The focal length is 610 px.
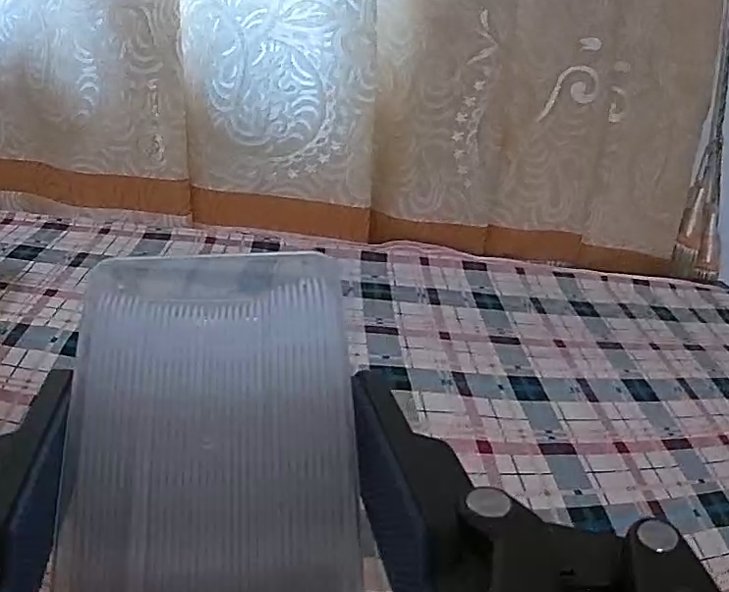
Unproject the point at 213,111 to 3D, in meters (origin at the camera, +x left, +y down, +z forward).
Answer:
(0.114, -0.142, 0.440)

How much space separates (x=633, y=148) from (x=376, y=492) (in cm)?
47.8

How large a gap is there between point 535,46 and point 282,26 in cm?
19.8

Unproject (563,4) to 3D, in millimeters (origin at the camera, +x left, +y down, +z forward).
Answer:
(-167, -215, 414)

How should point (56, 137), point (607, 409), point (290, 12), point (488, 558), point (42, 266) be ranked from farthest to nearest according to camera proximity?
point (56, 137)
point (290, 12)
point (42, 266)
point (607, 409)
point (488, 558)

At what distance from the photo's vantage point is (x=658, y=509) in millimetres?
258

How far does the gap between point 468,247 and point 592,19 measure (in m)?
0.218

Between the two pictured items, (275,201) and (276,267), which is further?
(275,201)

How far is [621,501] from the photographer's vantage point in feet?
0.862

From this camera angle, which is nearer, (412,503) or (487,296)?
(412,503)

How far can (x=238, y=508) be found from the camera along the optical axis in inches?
3.82

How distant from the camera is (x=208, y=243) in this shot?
44.7 centimetres

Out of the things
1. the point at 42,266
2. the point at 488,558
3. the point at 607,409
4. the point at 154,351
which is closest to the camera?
the point at 488,558

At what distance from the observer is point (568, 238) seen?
1.705 feet

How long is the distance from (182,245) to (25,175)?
0.168 metres

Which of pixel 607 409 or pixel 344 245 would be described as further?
pixel 344 245

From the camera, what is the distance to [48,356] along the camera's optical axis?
28.3 centimetres

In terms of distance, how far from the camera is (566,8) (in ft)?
1.364

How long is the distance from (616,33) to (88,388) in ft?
1.555

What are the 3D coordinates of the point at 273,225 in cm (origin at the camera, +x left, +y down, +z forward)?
(7.4, -5.7, 48.5)

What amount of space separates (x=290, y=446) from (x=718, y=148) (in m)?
0.621

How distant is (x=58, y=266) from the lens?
0.375 metres

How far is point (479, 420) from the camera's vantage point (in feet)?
1.009
